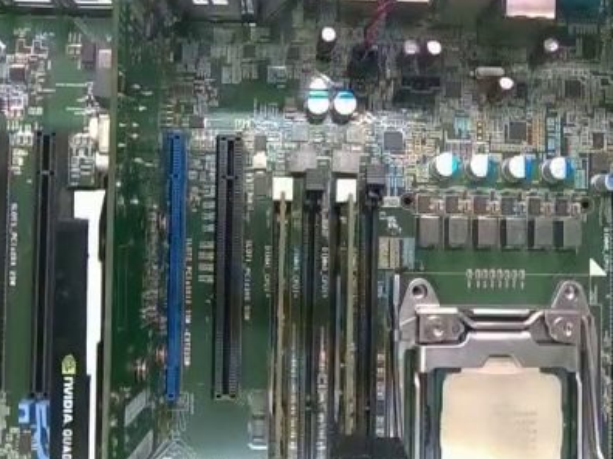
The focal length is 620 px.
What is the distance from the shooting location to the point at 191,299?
0.710ft

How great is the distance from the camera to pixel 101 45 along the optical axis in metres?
0.218

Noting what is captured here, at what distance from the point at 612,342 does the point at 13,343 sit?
0.213 m

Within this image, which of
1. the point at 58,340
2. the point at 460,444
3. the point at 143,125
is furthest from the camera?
the point at 460,444

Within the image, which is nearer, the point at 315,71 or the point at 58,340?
the point at 58,340

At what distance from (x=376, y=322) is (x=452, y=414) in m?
0.041

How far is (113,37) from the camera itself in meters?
0.145

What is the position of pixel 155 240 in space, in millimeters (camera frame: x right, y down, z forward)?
(-45, 3, 185)

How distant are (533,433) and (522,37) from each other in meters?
0.139

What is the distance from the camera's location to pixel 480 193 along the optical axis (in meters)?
0.220

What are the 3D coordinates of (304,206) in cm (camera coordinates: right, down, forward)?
(-0.1, -0.8, 21.3)

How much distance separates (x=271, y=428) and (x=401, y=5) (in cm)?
15.4

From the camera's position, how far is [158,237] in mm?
190

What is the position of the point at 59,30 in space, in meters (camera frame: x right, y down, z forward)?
(-0.087, -0.070, 0.217)

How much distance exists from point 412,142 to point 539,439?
11.4 centimetres

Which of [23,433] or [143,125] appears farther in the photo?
[23,433]

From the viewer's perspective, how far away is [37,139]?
20.9 cm

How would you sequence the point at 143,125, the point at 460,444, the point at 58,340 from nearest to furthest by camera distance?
the point at 58,340 < the point at 143,125 < the point at 460,444

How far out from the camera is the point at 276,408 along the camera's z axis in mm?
214

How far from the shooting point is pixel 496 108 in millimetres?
222

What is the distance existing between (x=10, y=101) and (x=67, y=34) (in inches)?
1.21

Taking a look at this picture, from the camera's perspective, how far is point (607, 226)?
22.2 centimetres

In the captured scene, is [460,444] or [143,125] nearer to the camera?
[143,125]
